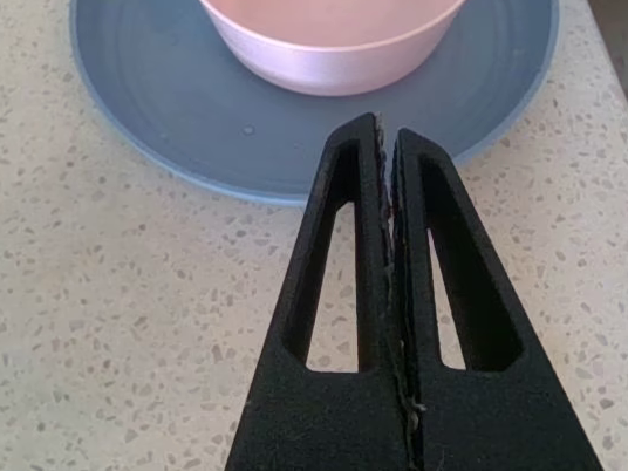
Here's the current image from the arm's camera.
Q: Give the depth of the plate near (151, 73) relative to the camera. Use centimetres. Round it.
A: Close to 30cm.
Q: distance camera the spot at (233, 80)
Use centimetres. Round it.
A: Depth: 30cm.
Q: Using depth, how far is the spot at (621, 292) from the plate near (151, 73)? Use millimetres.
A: Roughly 194mm in a straight line.
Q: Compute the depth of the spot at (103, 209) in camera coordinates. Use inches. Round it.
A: Depth: 11in.
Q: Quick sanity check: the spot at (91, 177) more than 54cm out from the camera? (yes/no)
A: no
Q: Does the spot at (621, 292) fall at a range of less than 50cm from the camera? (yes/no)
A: yes
